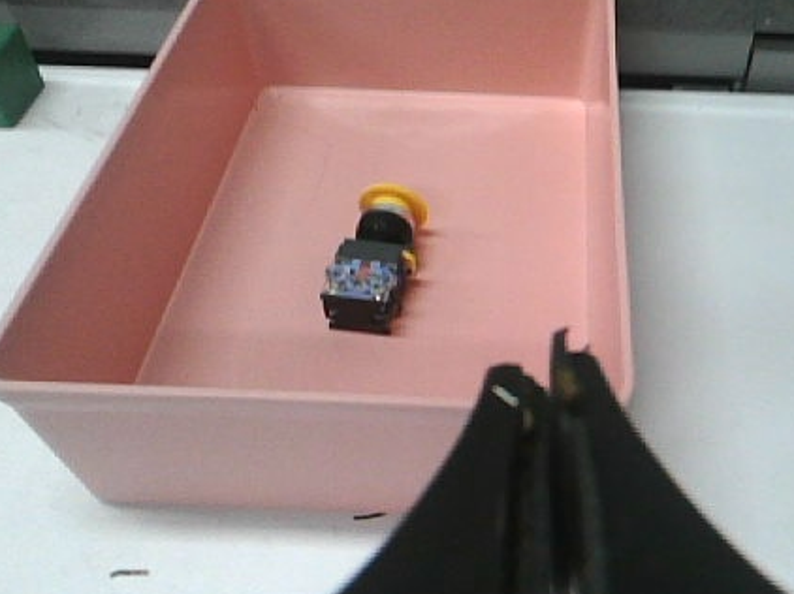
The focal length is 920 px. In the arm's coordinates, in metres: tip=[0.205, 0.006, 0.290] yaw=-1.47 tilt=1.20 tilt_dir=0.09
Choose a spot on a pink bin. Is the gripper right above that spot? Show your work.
Pink bin: at (164, 346)
Where the gripper would land: below the image
Offset right in the image ≈ -0.187 m
Offset up in the image ≈ 0.227 m
Image right, in the arm's axes = (cos(yaw), sin(yaw)) = (cos(-1.47), sin(-1.47)) = (0.101, -0.995)
Image up, in the arm's axes = (-sin(yaw), cos(yaw)) = (0.995, 0.101)
Move = offset right × image right + offset up × image up = -0.187 × (0.101, -0.995) + 0.227 × (0.995, 0.101) = (0.207, 0.209) m
New position = tip + move = (0.205, 0.006) + (0.207, 0.209) = (0.412, 0.215) m
Length of the move = √(0.207² + 0.209²) = 0.294 m
Lined up (within 0.02 m)? 0.294 ≥ 0.02, so no
